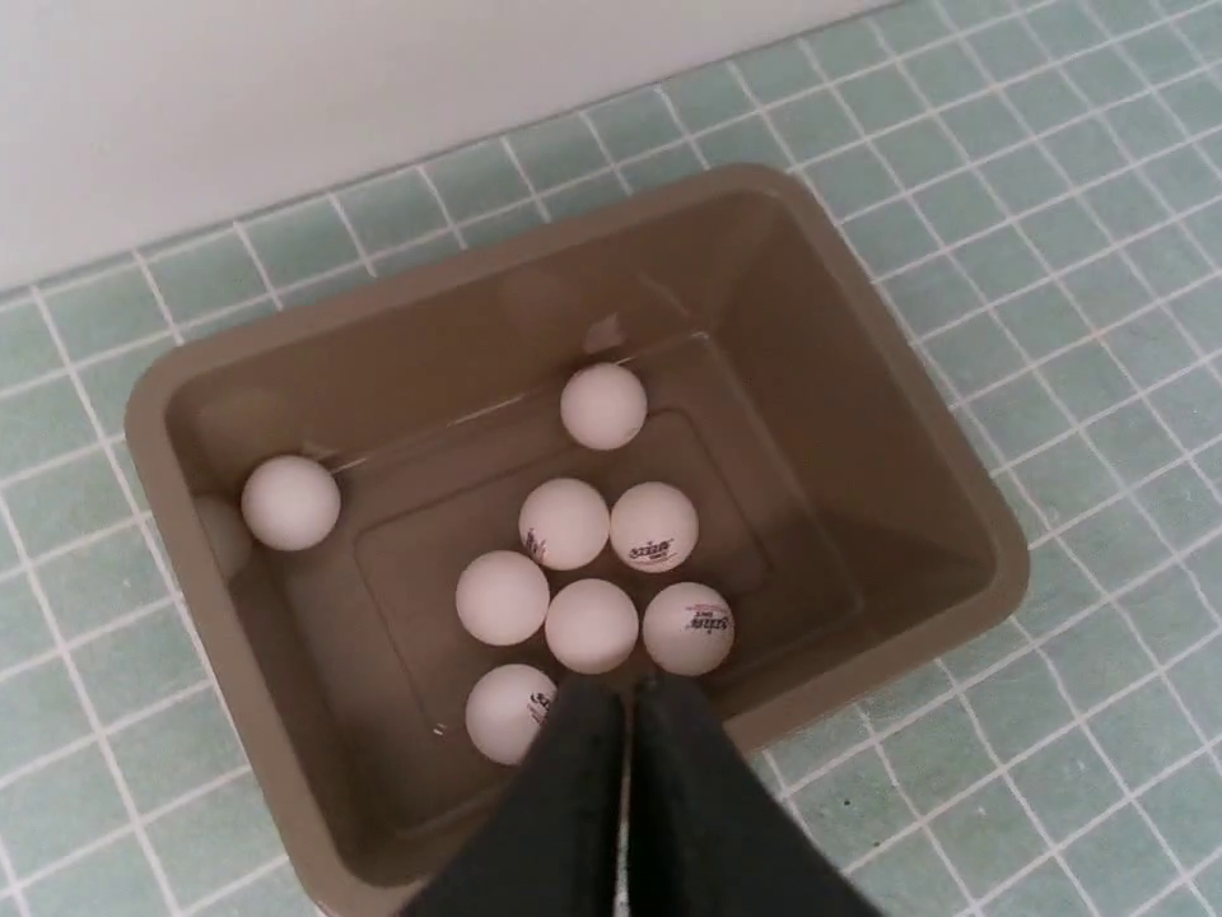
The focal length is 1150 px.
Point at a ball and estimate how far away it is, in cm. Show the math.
Position in the image: (589, 624)
Opposite edges: (546, 615), (637, 636)
Size in the image = √((637 - 546)² + (636 - 615)²) = 93 px
Real size ≈ 3.9 cm
Depth = focal length · real size / size in the image = 1150 · 3.9 / 93 = 48.2 cm
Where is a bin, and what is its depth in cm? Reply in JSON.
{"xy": [852, 357], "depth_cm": 51.0}
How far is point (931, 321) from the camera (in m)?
0.623
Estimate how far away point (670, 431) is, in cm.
56.0
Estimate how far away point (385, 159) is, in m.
0.581
